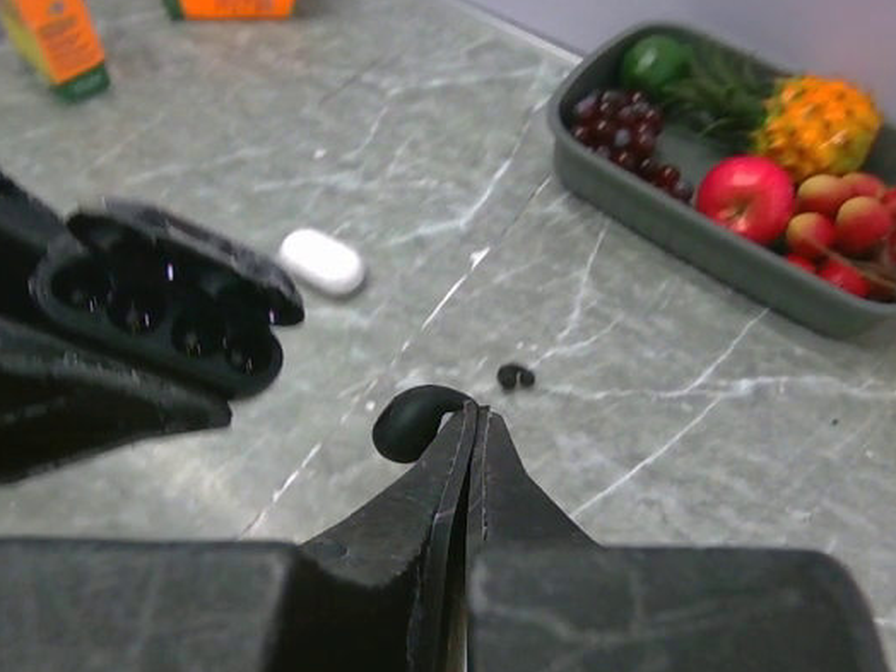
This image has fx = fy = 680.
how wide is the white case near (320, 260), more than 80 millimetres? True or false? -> false
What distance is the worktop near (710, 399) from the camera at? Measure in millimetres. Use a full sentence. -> The worktop near (710, 399) lies at roughly 507 millimetres from the camera.
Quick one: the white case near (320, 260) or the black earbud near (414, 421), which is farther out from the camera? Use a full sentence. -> Of the black earbud near (414, 421) and the white case near (320, 260), the one sitting further away is the white case.
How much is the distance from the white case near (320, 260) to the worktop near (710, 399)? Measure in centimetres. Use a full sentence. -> distance from the white case near (320, 260) to the worktop near (710, 399) is roughly 31.1 centimetres
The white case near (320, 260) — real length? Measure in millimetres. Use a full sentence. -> Along its longest axis, the white case near (320, 260) measures 69 millimetres.
